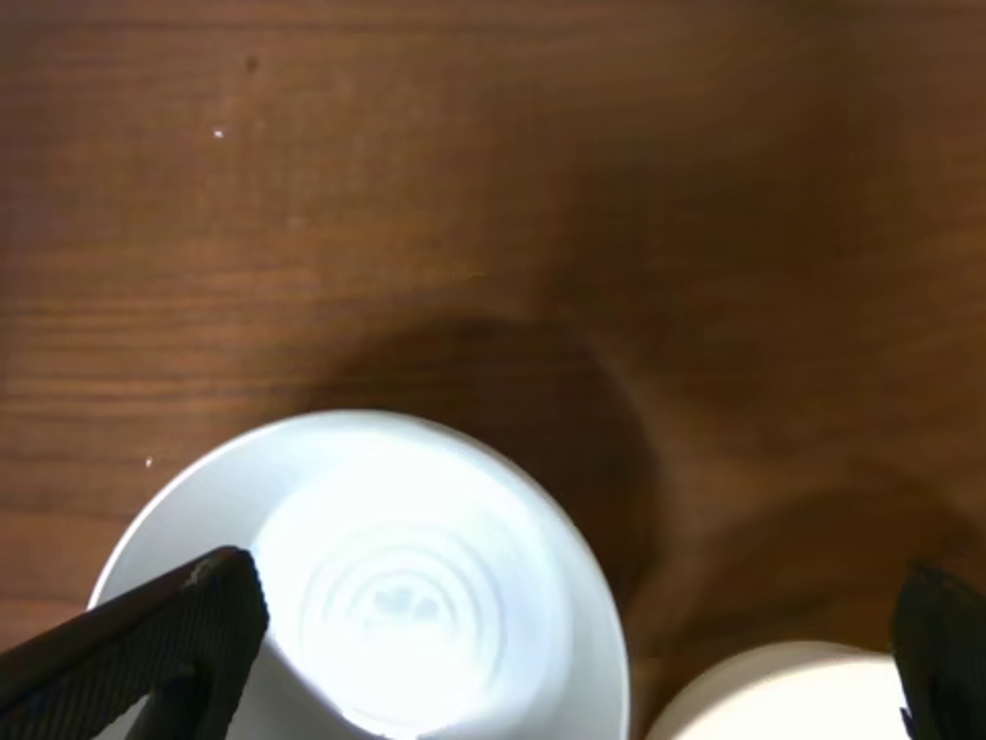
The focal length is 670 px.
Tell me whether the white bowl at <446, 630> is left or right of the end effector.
left
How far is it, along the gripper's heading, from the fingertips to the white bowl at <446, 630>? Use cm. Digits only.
6.7
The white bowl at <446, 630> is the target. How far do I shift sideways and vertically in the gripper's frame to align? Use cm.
left by 3.4 / down by 7.3
